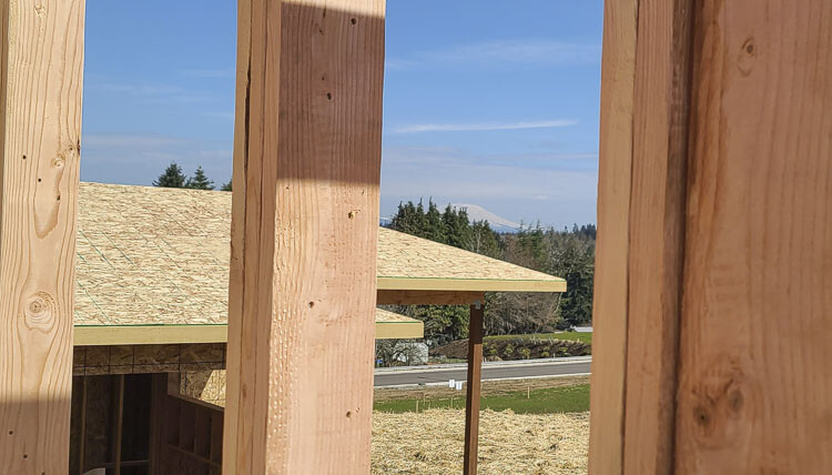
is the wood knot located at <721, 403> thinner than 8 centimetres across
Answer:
yes
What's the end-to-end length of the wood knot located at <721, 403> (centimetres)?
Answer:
5.0 centimetres
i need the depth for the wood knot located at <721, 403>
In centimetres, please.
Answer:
66.9 centimetres
